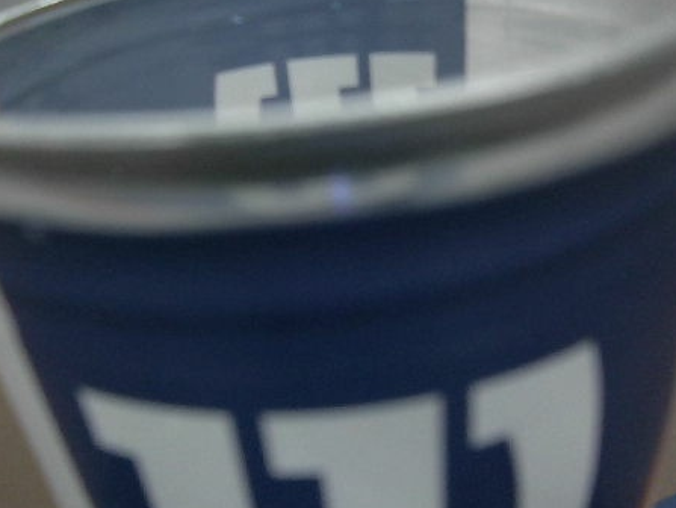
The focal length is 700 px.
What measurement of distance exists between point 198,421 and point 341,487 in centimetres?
3.2

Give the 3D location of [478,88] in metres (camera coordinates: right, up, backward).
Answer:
(0.032, 0.038, -0.160)

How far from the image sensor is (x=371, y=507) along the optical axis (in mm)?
148

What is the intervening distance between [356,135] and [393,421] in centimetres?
6.0

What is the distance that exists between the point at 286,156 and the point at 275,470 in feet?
0.206

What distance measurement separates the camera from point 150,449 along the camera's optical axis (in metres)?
0.146

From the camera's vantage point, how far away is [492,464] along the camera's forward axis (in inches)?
6.47

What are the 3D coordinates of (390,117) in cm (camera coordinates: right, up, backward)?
(1.1, 2.8, -14.2)

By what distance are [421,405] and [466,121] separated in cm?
6.3

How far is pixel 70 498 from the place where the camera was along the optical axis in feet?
0.887

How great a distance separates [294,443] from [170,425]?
2.5 cm

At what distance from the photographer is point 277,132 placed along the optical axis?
0.130 metres

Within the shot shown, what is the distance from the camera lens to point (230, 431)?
13.9 cm

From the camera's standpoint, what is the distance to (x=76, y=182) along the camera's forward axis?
0.127 m

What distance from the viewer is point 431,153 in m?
0.151

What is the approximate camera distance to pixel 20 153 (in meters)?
0.127

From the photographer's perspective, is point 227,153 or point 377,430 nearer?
point 227,153

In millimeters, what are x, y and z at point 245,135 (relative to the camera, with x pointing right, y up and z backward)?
(-17, 22, -127)
